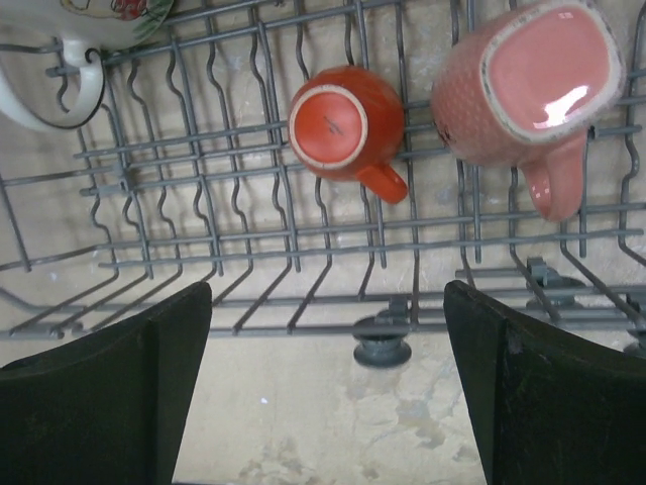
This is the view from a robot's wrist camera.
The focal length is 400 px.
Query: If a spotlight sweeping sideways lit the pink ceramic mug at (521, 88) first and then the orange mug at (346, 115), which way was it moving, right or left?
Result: left
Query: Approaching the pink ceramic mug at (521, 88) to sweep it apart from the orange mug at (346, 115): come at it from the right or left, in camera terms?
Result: left
